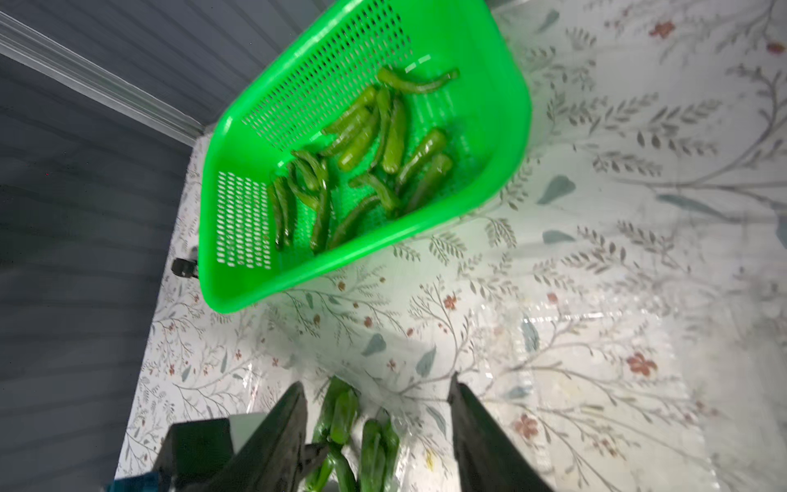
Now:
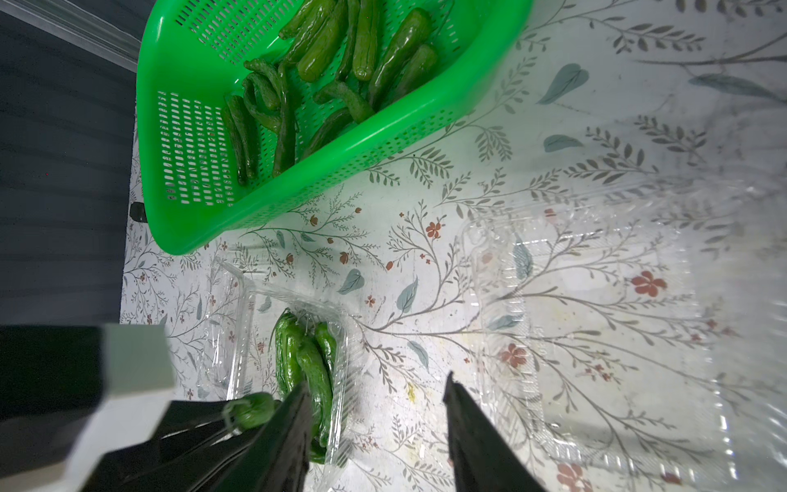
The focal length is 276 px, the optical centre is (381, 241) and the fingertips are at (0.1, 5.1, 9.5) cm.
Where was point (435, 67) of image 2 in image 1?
[450, 171]
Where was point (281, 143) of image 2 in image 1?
[319, 220]
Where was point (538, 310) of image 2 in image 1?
[546, 383]
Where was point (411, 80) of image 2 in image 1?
[431, 179]
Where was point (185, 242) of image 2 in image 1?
[231, 303]
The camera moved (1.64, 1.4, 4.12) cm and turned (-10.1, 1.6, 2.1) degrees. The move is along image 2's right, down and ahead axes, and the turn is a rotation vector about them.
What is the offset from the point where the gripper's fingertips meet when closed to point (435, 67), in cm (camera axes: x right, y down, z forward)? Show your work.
In image 1: (450, 171)
Lens distortion: small, but non-square pixels can throw off triangulation
Depth by eye ≈ 23.7 cm
Right of the camera ≈ 4.7 cm
Down from the camera ≈ -13.9 cm
Offset = (right, down, depth) - fingertips = (4.7, -13.9, 23.7) - (0.1, 5.1, 9.5) = (4.6, -19.0, 14.2) cm
Between the fingers? no
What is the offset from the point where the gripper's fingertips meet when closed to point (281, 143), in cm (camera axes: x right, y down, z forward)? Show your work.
In image 1: (319, 220)
Lens distortion: small, but non-square pixels can throw off triangulation
Depth by eye ≈ 29.0 cm
Right of the camera ≈ -10.4 cm
Down from the camera ≈ -9.5 cm
Offset = (right, down, depth) - fingertips = (-10.4, -9.5, 29.0) - (0.1, 5.1, 9.5) = (-10.5, -14.6, 19.5) cm
Between the fingers? no
